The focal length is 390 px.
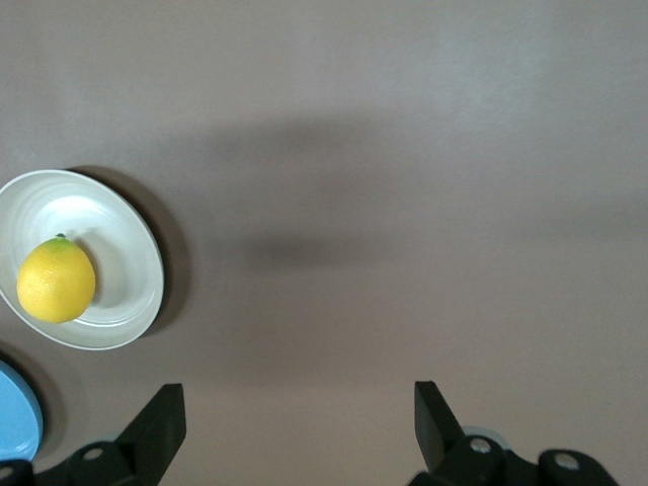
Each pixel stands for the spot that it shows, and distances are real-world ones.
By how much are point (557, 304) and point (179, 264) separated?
1.253ft

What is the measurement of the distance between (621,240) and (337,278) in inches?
10.24

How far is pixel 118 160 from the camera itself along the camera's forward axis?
15.22 inches

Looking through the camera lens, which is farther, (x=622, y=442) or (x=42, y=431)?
(x=42, y=431)

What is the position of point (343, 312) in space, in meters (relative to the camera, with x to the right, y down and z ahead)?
(0.018, 0.070, 0.407)

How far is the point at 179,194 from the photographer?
0.390 meters

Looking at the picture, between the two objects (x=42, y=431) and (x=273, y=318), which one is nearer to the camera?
(x=273, y=318)

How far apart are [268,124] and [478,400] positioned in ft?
1.171

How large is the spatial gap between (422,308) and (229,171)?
0.233 metres

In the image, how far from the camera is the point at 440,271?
1.243ft

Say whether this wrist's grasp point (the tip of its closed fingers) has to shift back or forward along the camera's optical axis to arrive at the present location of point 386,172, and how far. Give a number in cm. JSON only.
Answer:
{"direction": "forward", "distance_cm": 19.3}

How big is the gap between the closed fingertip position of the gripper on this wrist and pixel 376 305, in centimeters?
24.3

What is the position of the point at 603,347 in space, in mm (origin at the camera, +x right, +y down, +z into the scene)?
(273, 102, 381)

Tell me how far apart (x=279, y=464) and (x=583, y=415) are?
0.351m

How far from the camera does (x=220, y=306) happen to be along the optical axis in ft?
1.394

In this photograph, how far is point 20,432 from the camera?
0.506 meters

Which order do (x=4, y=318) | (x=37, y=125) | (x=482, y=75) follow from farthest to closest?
(x=4, y=318) > (x=37, y=125) > (x=482, y=75)

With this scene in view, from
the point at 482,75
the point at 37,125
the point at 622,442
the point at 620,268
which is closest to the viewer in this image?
the point at 482,75

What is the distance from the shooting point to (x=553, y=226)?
352 mm

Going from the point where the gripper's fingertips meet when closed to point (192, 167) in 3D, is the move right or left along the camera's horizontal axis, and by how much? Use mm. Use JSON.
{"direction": "left", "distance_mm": 119}

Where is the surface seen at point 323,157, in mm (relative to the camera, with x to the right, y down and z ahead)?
(-3, -80, 360)

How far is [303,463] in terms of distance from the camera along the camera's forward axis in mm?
480

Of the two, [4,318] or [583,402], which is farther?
[4,318]

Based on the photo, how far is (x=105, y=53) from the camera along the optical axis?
0.356 metres

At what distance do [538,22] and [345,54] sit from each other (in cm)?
15.3

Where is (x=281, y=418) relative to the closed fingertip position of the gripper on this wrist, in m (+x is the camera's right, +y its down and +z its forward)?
(-0.042, 0.147, 0.298)

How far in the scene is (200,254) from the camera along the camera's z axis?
1.338 ft
